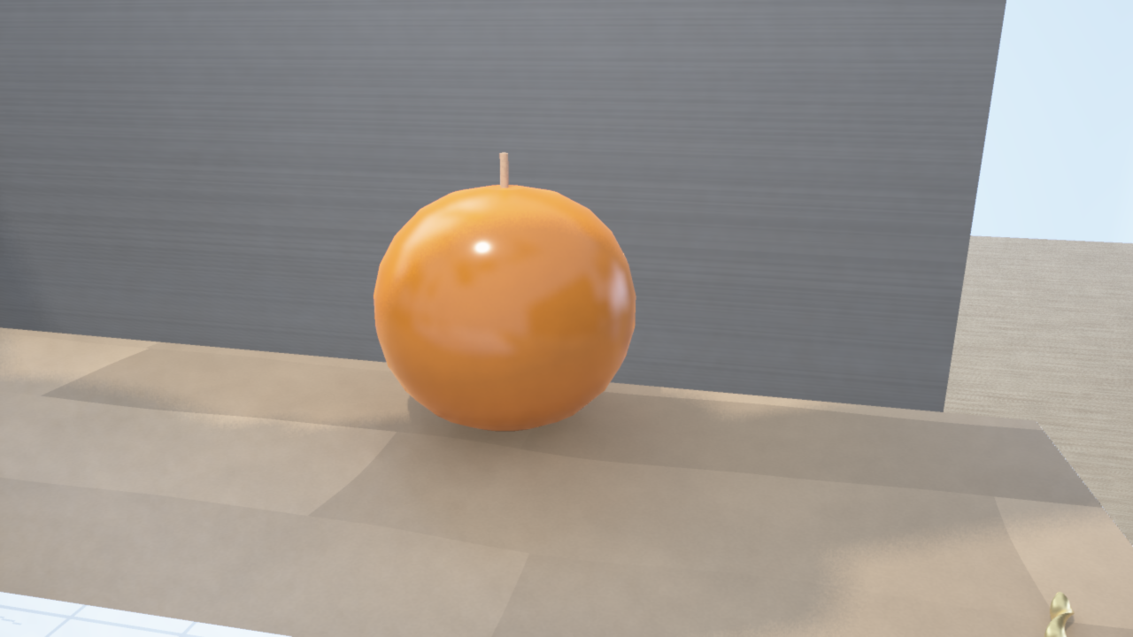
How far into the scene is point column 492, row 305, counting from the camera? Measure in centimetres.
21.9

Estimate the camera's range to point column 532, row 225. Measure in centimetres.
22.7

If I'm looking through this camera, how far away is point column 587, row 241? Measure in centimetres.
23.3

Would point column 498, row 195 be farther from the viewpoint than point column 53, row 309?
no

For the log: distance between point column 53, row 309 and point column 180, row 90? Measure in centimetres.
18.6

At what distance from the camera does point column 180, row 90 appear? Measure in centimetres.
48.6

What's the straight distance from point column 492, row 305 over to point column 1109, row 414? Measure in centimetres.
224.1

